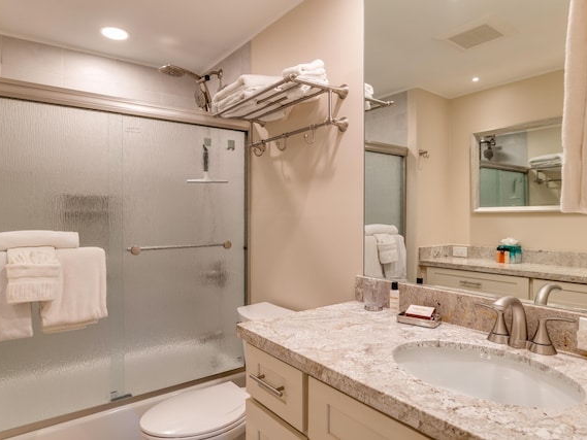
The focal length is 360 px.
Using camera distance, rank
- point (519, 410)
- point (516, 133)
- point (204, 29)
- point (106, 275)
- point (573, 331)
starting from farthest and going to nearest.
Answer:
1. point (204, 29)
2. point (106, 275)
3. point (516, 133)
4. point (573, 331)
5. point (519, 410)

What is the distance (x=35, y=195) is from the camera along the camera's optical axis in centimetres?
163

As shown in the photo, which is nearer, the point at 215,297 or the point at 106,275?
the point at 106,275

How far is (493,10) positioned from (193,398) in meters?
1.84

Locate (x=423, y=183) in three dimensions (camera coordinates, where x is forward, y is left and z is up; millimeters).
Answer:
(1371, -490, 136)

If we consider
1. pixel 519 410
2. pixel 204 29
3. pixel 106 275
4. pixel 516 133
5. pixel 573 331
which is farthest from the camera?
pixel 204 29

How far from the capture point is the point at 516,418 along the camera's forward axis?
2.08ft

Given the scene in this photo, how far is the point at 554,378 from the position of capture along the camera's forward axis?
834 mm

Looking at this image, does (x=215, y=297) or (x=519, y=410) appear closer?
(x=519, y=410)

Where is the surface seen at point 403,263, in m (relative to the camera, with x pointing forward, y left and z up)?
(1.43, -0.43, -0.17)

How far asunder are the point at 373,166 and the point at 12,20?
219cm

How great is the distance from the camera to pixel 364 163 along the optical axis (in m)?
1.52

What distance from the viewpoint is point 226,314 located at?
86.8 inches

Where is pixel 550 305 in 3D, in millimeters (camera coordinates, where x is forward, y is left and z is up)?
(1005, -703, -235)

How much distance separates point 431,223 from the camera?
1344mm

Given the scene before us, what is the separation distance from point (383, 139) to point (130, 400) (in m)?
1.75

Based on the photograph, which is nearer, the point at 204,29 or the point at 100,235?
the point at 100,235

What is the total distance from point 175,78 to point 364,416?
108 inches

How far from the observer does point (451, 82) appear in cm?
126

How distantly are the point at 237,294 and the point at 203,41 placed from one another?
1632 millimetres

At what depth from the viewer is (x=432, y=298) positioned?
4.11 feet

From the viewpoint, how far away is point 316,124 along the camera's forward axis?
1.69 meters

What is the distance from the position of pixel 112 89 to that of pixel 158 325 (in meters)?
1.69
